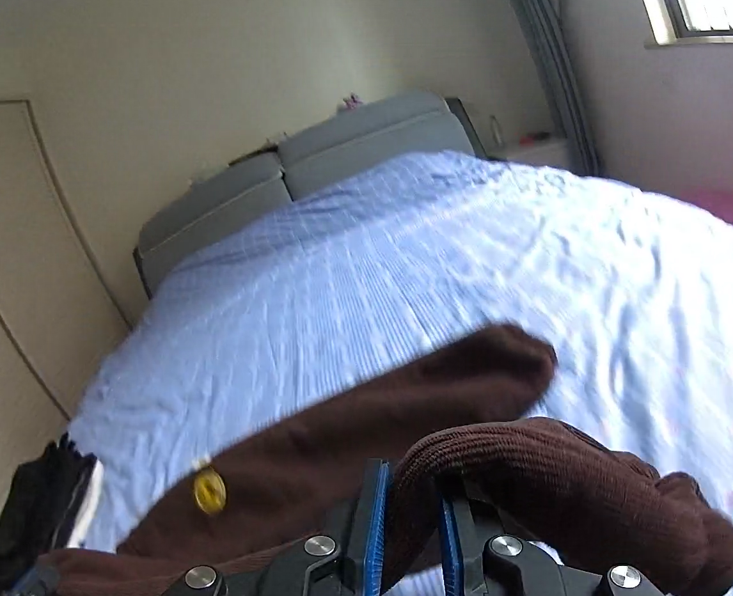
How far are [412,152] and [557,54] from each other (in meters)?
0.976

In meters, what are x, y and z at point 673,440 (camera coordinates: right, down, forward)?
(0.255, 0.109, 0.239)

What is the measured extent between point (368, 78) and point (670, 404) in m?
2.196

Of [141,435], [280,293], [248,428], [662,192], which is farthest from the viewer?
[662,192]

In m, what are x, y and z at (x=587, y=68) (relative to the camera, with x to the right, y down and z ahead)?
(1.067, -1.252, 1.556)

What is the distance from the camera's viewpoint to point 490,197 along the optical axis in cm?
99.3

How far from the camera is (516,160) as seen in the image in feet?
6.366

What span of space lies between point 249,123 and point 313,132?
41.7 cm

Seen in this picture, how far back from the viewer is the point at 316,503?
320 millimetres

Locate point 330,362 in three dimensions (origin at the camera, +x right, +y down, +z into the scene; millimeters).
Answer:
(-52, 92, 559)

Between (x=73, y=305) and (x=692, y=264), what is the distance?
2.572 m

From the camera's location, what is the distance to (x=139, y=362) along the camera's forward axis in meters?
0.995

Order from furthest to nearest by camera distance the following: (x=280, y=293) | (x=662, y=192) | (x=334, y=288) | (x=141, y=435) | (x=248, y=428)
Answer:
(x=662, y=192) → (x=280, y=293) → (x=334, y=288) → (x=141, y=435) → (x=248, y=428)

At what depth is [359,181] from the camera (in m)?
1.614

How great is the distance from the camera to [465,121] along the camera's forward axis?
1866mm

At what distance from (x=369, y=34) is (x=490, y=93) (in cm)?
77.8

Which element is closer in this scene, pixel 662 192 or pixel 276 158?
pixel 662 192

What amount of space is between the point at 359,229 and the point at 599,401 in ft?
2.961

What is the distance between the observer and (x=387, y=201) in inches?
53.93

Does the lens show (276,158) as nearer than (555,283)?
No

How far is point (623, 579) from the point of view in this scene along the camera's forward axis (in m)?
0.049

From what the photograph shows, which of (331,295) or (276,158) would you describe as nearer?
(331,295)

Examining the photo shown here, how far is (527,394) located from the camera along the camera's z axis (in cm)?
34.2
